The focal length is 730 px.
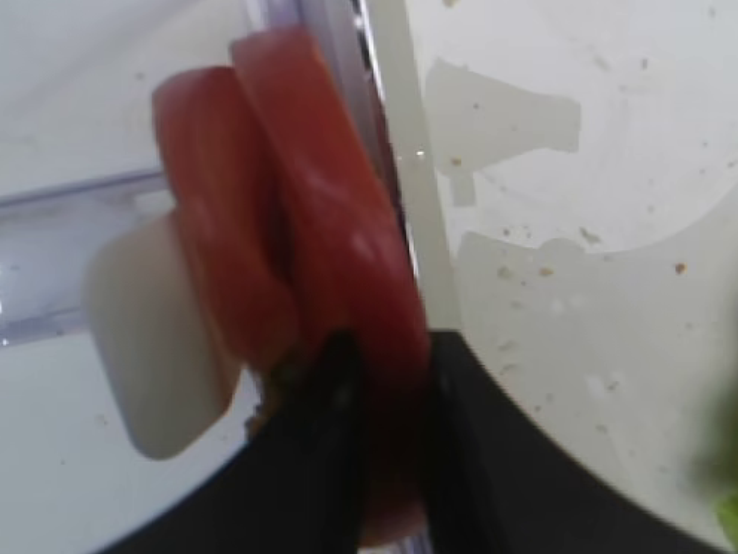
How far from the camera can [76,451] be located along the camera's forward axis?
19.5 centimetres

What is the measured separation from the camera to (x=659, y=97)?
0.15m

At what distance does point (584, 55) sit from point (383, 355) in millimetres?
86

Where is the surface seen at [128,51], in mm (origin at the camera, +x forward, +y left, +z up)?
(152, 50, 47)

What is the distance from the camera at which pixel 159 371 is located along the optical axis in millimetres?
120

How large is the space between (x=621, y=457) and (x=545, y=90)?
0.331ft

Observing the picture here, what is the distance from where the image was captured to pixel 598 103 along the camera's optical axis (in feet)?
0.51

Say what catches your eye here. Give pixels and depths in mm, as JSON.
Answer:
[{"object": "white holder block", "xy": [151, 338], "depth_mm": 117}, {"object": "tray", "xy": [628, 116], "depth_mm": 157}, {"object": "tomato slice", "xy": [322, 191], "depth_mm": 101}]

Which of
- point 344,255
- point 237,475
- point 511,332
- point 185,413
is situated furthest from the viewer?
point 511,332

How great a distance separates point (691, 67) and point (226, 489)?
131mm

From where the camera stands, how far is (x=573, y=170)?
0.16 meters

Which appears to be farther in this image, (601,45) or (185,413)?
(601,45)

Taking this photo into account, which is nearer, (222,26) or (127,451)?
(222,26)

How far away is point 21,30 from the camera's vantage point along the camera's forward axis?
0.15 m

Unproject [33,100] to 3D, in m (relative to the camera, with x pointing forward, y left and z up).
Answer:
(0.156, 0.071, 0.038)

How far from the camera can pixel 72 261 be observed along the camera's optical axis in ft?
0.56

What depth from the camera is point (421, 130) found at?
0.16 metres

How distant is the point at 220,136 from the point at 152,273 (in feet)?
0.08
